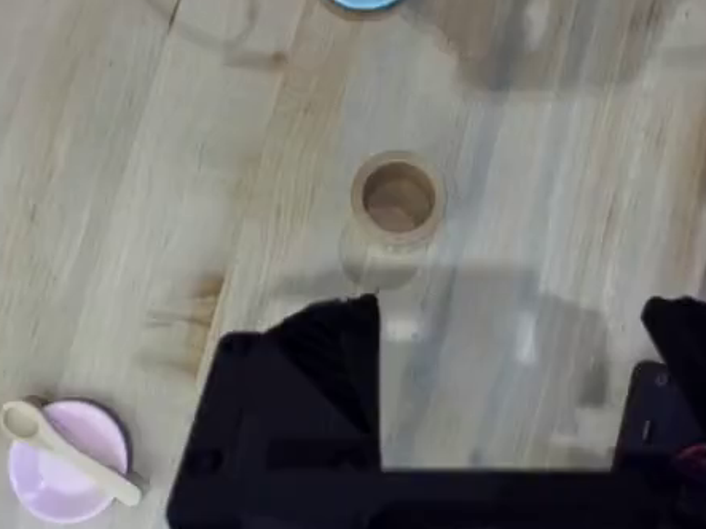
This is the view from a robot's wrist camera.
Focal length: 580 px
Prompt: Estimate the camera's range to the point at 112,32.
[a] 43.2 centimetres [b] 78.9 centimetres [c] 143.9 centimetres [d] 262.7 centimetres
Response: a

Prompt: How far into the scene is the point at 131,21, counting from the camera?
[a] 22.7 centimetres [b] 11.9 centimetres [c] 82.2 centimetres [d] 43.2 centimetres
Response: d

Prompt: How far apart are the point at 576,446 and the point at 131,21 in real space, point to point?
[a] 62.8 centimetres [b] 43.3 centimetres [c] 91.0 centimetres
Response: b

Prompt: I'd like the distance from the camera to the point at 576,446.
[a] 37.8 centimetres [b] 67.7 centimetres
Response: a

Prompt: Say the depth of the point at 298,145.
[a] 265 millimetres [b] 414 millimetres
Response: b

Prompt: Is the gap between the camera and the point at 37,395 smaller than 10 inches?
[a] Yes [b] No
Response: b

